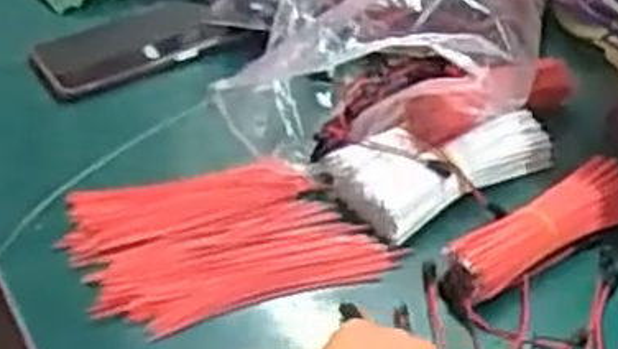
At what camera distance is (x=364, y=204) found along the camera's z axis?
716 millimetres

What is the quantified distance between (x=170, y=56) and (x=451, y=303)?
33.7 centimetres

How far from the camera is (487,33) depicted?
72.4 centimetres

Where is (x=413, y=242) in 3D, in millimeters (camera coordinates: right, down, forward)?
(69, 45, 708)

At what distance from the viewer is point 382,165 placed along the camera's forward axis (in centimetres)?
72.5

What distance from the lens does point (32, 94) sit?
86.9 cm

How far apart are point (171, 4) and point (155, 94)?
4.31 inches

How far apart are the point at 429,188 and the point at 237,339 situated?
15.9 cm

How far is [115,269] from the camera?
700 millimetres

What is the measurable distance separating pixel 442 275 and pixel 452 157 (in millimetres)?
94

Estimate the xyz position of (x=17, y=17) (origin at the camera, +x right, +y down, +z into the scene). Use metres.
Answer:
(-0.247, -0.136, 0.960)

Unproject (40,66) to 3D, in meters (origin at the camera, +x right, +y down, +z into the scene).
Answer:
(-0.205, -0.084, 0.867)

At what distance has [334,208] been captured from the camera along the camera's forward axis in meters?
0.742

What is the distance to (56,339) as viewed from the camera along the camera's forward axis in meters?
0.668

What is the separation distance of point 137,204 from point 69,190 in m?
0.047

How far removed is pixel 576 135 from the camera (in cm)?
79.7

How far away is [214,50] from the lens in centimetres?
87.7

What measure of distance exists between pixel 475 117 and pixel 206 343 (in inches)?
8.99
